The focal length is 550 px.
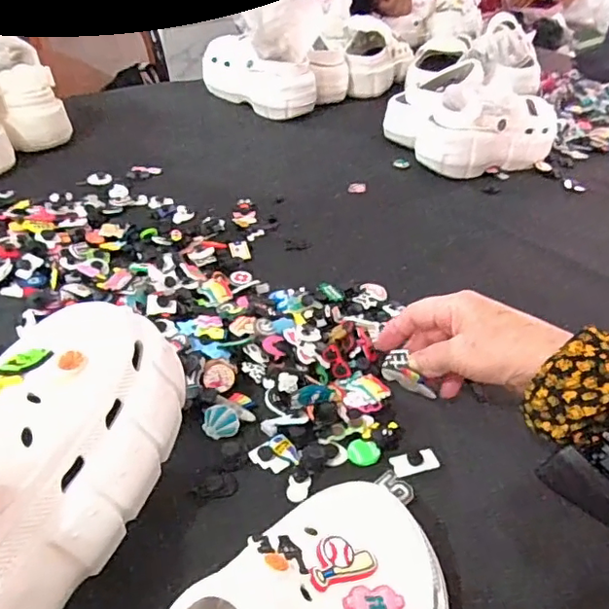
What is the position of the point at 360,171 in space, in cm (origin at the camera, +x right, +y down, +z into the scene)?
(8.1, -19.2, 79.1)

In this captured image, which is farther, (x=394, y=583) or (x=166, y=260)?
(x=166, y=260)

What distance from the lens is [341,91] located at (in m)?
1.00

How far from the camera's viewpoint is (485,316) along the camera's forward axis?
1.196ft

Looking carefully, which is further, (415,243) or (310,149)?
(310,149)

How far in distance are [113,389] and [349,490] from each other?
0.454 ft

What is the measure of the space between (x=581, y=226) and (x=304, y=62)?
0.52m

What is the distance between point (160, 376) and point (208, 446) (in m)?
0.09

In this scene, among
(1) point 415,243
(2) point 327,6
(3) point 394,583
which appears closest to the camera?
(3) point 394,583

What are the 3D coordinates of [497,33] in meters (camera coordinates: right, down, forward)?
(0.370, -0.519, 1.046)

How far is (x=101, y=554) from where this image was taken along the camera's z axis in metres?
0.28

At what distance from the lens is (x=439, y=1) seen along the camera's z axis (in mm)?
1415

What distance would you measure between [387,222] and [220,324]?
0.30 metres

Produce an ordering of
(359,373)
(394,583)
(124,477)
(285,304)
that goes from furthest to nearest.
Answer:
(285,304) → (359,373) → (124,477) → (394,583)

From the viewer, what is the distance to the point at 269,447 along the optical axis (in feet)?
1.30

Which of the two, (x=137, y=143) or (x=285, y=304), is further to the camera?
(x=137, y=143)

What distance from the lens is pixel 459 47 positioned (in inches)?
40.73

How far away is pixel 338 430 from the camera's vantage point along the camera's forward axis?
16.24 inches

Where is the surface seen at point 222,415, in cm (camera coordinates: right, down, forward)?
(-6.2, 8.4, 41.1)

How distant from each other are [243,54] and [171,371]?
29.66 inches

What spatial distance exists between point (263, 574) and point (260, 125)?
79.5 centimetres

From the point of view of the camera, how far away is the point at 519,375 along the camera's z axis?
0.35m

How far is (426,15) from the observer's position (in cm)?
140.1
